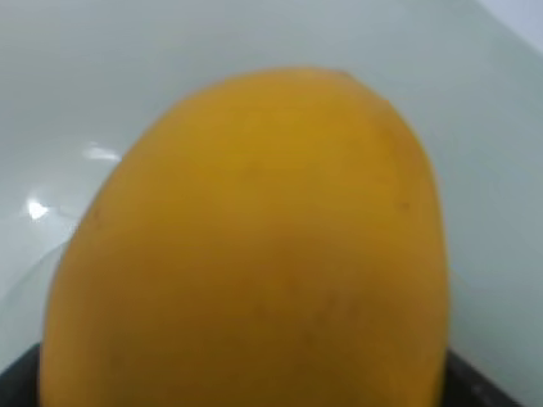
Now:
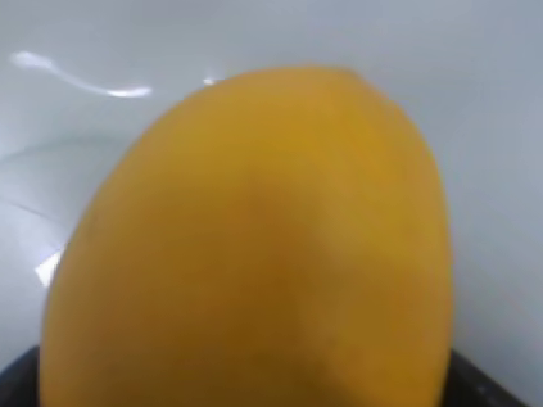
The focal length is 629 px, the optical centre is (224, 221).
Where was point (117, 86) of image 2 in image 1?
hidden
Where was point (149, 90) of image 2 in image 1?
hidden
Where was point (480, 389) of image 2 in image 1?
on the gripper
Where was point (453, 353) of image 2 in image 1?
on the gripper
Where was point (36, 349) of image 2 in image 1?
on the gripper
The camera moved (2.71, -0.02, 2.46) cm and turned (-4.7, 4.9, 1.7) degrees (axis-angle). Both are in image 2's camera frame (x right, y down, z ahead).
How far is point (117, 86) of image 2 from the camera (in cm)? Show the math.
Match in image 1: hidden, so can't triangulate
Depth by eye ≈ 14.1 cm
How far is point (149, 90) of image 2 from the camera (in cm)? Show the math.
Match in image 1: hidden, so can't triangulate
Depth by eye ≈ 14.1 cm
